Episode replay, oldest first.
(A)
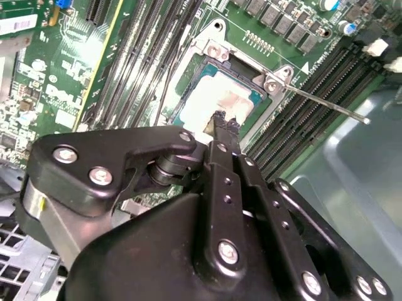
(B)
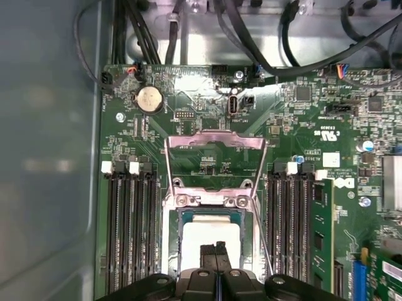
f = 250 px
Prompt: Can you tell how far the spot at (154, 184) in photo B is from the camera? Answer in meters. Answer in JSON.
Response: {"answer_m": 0.196}

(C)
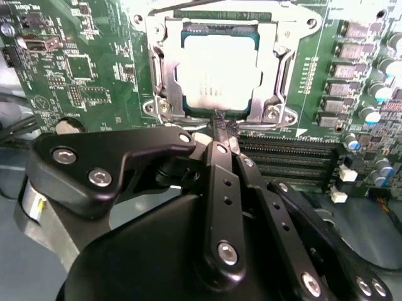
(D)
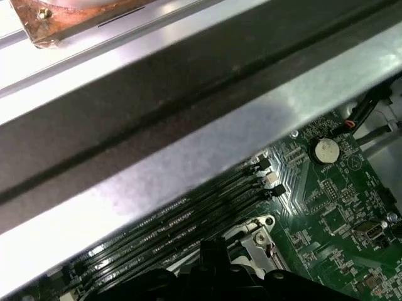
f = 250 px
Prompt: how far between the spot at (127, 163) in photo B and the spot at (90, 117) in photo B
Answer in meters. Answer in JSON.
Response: {"answer_m": 0.045}

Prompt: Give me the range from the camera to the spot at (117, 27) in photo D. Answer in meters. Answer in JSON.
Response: {"answer_m": 0.209}

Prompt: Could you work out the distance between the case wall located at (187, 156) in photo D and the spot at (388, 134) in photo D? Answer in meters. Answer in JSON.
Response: {"answer_m": 0.252}

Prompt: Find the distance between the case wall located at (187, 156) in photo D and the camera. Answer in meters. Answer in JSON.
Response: {"answer_m": 0.033}

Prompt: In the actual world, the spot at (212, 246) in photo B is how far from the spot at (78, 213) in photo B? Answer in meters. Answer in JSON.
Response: {"answer_m": 0.096}

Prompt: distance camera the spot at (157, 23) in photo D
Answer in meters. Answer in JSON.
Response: {"answer_m": 0.212}

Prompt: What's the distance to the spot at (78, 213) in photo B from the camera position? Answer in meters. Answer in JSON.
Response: {"answer_m": 0.173}

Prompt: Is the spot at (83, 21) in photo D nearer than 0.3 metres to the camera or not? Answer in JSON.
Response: {"answer": true}

